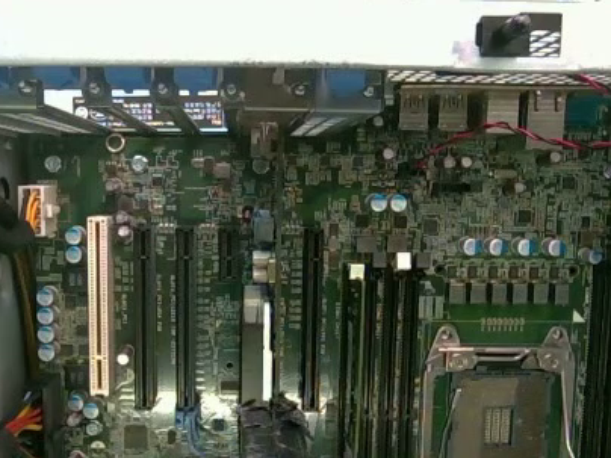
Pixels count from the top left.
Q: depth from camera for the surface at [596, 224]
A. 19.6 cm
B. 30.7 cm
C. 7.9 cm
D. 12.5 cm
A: B. 30.7 cm
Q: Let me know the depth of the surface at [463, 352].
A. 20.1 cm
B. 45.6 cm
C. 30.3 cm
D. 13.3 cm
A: C. 30.3 cm
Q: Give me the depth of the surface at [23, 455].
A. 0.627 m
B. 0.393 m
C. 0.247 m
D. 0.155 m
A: C. 0.247 m
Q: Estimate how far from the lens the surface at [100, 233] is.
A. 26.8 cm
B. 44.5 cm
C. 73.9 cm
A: A. 26.8 cm
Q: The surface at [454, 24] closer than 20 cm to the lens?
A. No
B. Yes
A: B. Yes
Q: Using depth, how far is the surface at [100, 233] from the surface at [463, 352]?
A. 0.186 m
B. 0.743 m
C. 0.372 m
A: A. 0.186 m
